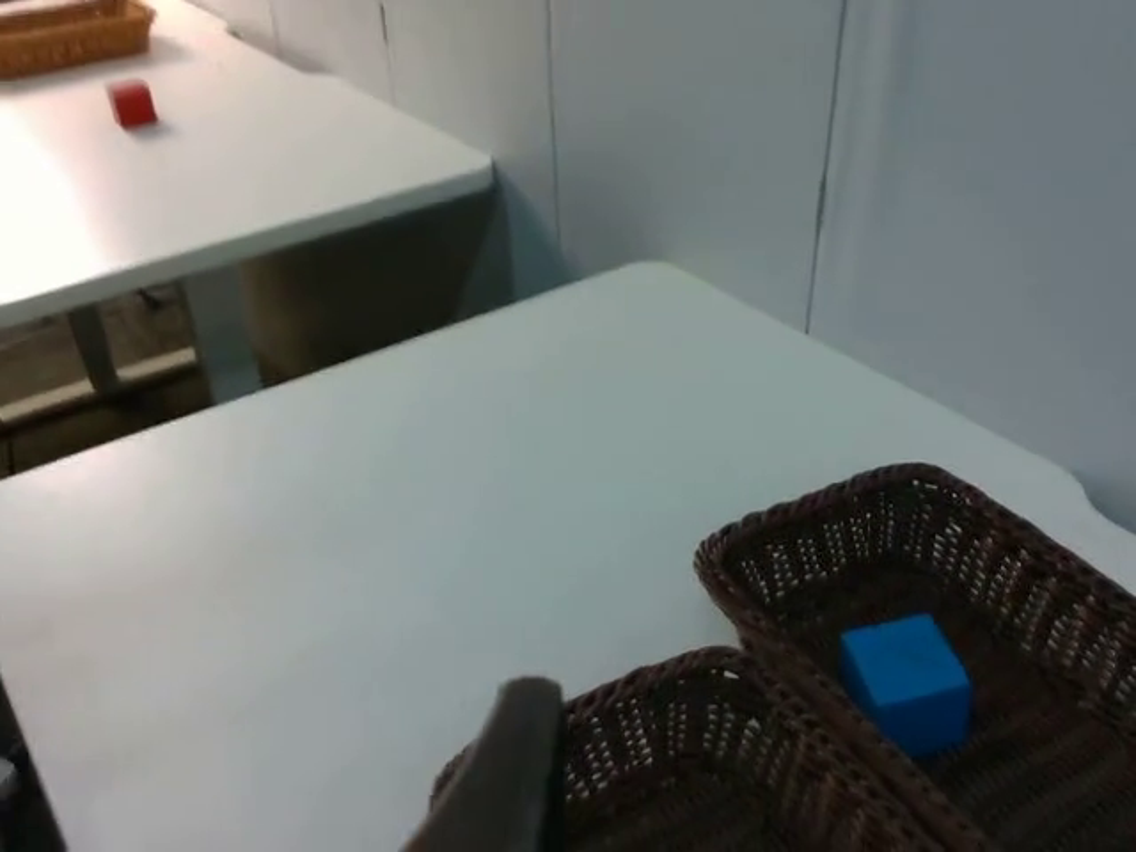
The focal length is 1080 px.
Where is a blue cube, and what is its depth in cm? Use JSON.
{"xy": [900, 673], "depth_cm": 56.0}
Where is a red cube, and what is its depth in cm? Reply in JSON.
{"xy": [132, 98], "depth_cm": 139.8}
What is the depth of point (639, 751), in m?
0.569
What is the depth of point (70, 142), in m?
1.369
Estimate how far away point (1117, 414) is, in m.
0.759
